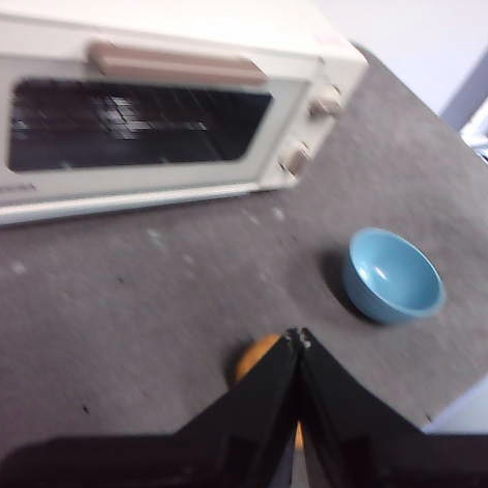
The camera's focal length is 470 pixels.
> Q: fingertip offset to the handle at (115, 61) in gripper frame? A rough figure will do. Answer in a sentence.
Getting the fingertips onto the handle at (115, 61) requires moving 12 centimetres left, 8 centimetres up and 22 centimetres forward.
